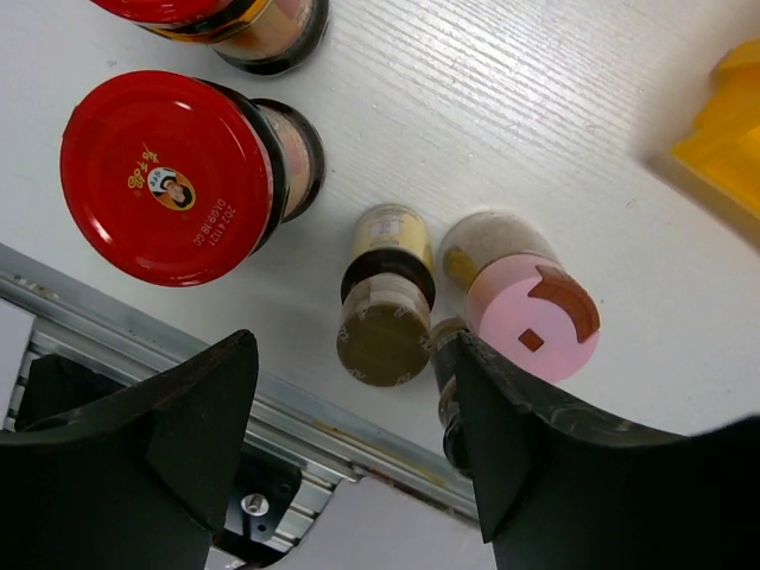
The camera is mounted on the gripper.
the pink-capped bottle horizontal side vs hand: Right
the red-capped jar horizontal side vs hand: Left
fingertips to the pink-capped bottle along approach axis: 2.2 centimetres
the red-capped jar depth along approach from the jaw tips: 3.4 centimetres
